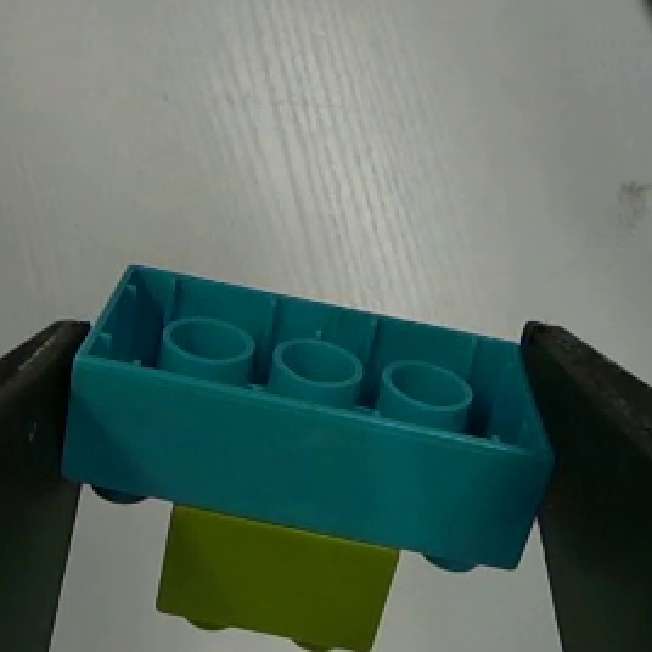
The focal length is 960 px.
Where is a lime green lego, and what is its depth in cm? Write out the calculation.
Position in the image: (307, 589)
Edge pixels: (165, 560), (382, 605)
Size in pixels = sqrt((382 - 165)**2 + (605 - 560)**2) = 222 px
Physical size ~ 3.1 cm
Distance from the camera = focal length * physical size / size in pixels = 960 * 3.1 / 222 = 13.4 cm
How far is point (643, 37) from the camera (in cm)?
40.3
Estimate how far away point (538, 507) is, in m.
0.125
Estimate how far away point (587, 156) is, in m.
0.384
